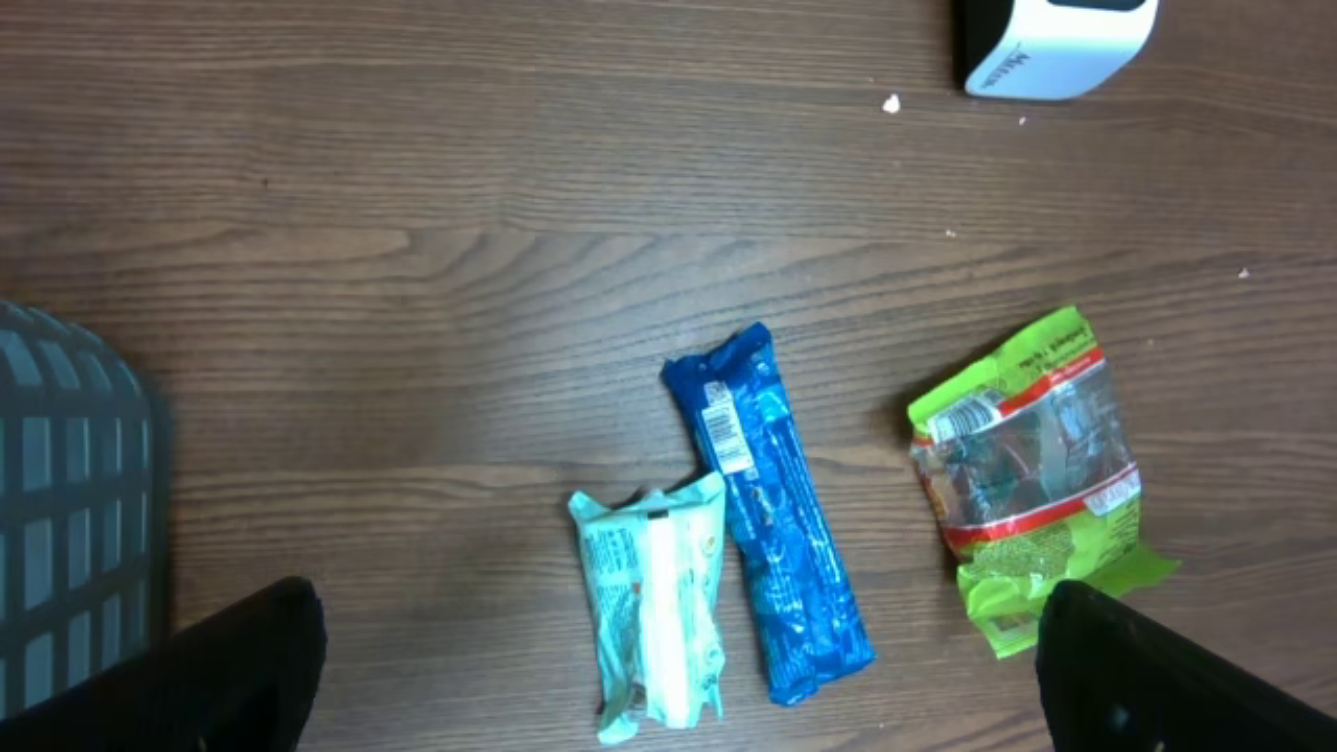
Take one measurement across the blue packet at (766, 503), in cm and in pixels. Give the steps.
Real span ~ 18.6 cm
Opposite edges: (715, 351), (826, 682)
Span in pixels = sqrt((826 - 715)**2 + (682 - 351)**2) = 349 px
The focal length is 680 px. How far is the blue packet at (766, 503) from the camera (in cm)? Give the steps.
Distance = focal length * real span / span in pixels = 680 * 18.6 / 349 = 36.2 cm
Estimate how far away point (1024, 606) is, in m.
0.38
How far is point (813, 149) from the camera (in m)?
0.40
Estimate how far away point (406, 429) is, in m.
0.35
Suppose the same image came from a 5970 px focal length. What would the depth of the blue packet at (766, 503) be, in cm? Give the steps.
Distance = focal length * real span / span in pixels = 5970 * 18.6 / 349 = 318.2 cm
